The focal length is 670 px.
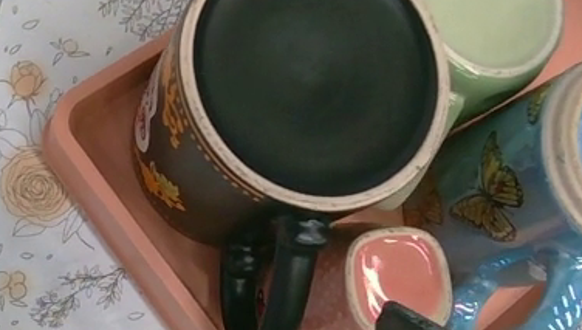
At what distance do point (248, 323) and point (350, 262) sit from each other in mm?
64

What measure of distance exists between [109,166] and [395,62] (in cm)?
14.8

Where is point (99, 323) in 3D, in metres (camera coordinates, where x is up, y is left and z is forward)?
(-0.078, 0.094, 0.314)

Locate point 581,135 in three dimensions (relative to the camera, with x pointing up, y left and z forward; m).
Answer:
(0.010, -0.107, 0.271)

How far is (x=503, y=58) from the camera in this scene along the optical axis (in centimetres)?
30.0

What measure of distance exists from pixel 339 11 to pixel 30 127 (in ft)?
0.56

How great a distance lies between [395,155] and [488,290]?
0.13 m

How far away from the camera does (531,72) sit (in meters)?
0.30

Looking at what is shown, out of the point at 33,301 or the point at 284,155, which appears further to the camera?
the point at 33,301

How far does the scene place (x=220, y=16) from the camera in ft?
0.76

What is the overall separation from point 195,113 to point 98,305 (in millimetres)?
142

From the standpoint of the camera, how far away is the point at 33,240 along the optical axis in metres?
0.31

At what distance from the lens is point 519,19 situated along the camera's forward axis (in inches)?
12.16

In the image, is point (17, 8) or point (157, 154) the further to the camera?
point (17, 8)

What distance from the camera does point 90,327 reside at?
311mm

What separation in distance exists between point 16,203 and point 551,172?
238mm

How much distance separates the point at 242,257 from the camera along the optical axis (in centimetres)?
29.4

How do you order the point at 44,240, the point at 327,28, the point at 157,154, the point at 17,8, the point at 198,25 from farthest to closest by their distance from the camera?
the point at 17,8 > the point at 44,240 > the point at 157,154 > the point at 327,28 > the point at 198,25

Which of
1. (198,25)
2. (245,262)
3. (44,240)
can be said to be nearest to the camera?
(198,25)

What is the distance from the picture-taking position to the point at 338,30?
9.90 inches

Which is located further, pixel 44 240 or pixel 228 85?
pixel 44 240

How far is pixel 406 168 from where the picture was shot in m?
0.24

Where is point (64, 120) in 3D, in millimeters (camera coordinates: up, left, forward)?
(21, 104, 297)
